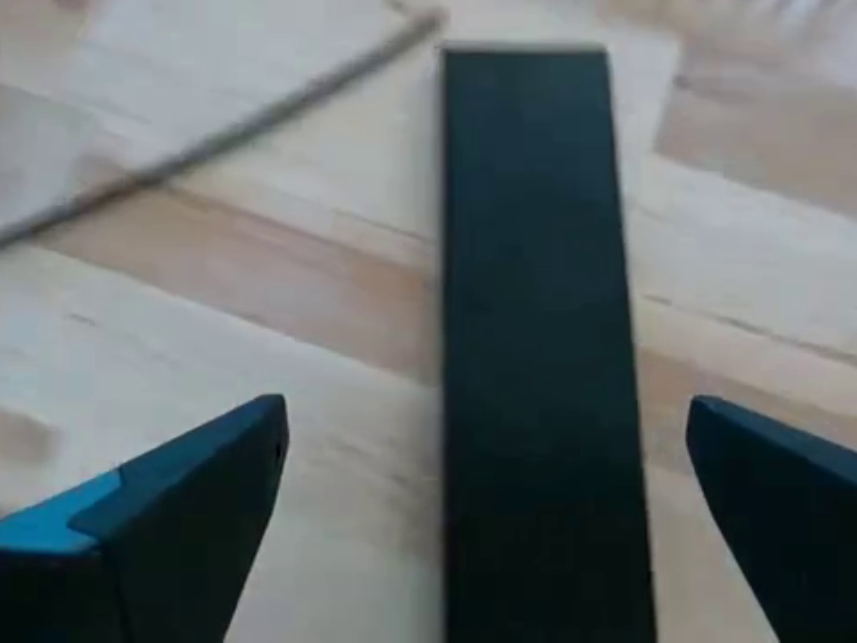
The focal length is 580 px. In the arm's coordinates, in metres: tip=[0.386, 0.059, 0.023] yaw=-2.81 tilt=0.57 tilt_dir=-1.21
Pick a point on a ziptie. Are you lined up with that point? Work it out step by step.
Ziptie: at (158, 170)
Spot straight below the gripper: (483, 428)
Offset right in the picture ~ -0.092 m
Offset up in the picture ~ 0.071 m
Picture right, in the arm's axes = (cos(yaw), sin(yaw)) = (cos(-2.81), sin(-2.81)) = (-0.946, -0.326)
Picture up, in the arm's axes = (-sin(yaw), cos(yaw)) = (0.326, -0.946)
Move = offset right * picture right + offset up * picture up = -0.092 * (-0.946, -0.326) + 0.071 * (0.326, -0.946) = (0.110, -0.037) m
Goal = tip + move = (0.386, 0.059) + (0.110, -0.037) = (0.496, 0.022) m
Distance to move = sqrt(0.110**2 + (-0.037)**2) = 0.116 m
Lined up (within 0.02 m)? 0.116 >= 0.02, so no
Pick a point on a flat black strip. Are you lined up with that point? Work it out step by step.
Flat black strip: at (545, 340)
Spot straight below the gripper: (483, 428)
Offset right in the picture ~ 0.016 m
Offset up in the picture ~ 0.022 m
Picture right, in the arm's axes = (cos(yaw), sin(yaw)) = (cos(-2.81), sin(-2.81)) = (-0.946, -0.326)
Picture up, in the arm's axes = (-sin(yaw), cos(yaw)) = (0.326, -0.946)
Move = offset right * picture right + offset up * picture up = 0.016 * (-0.946, -0.326) + 0.022 * (0.326, -0.946) = (-0.008, -0.026) m
Goal = tip + move = (0.386, 0.059) + (-0.008, -0.026) = (0.378, 0.033) m
Distance to move = sqrt((-0.008)**2 + (-0.026)**2) = 0.027 m
Lined up (within 0.02 m)? 0.027 >= 0.02, so no
